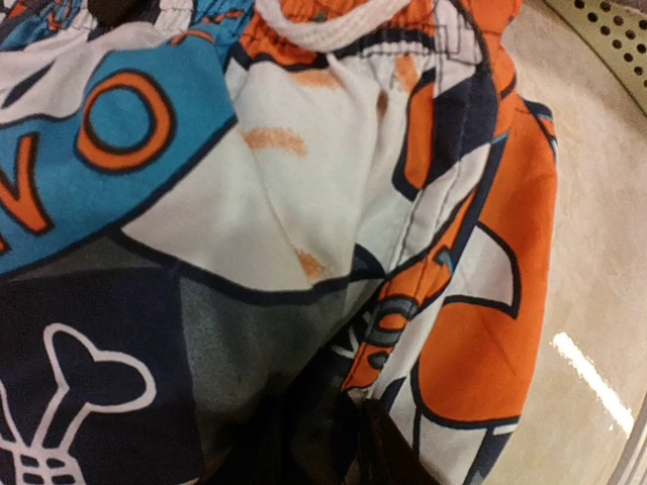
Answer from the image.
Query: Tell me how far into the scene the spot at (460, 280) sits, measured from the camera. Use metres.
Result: 0.10 m
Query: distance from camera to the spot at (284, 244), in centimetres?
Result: 9 cm
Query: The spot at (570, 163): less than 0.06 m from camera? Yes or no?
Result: no
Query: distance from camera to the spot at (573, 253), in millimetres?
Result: 137 mm
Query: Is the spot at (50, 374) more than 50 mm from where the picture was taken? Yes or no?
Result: yes
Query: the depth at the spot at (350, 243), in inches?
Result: 3 in
